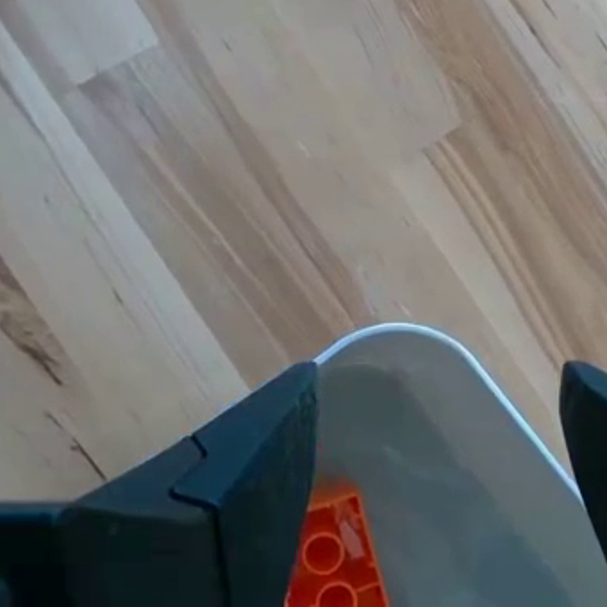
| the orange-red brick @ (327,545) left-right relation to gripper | Left. |
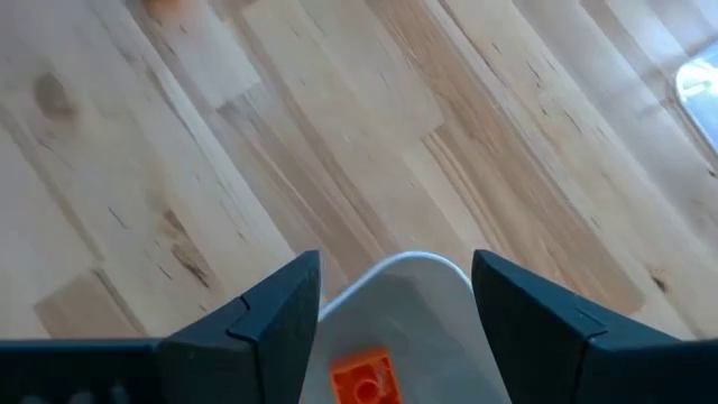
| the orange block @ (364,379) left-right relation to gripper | Left. |
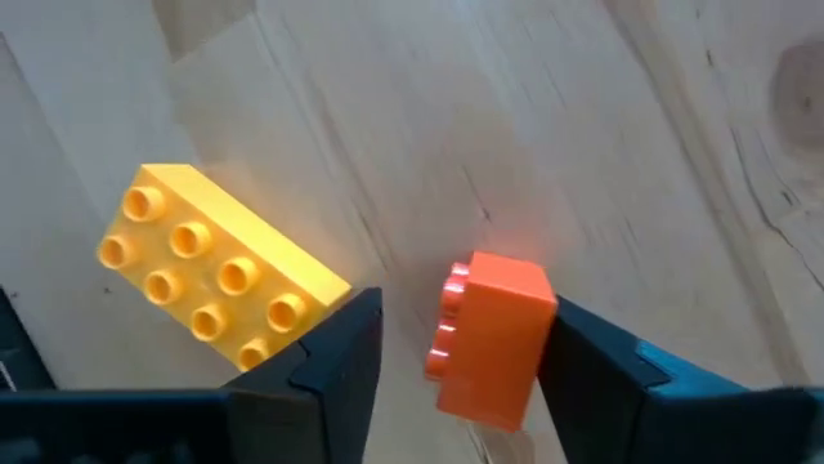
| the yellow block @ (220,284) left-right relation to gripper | Left. |
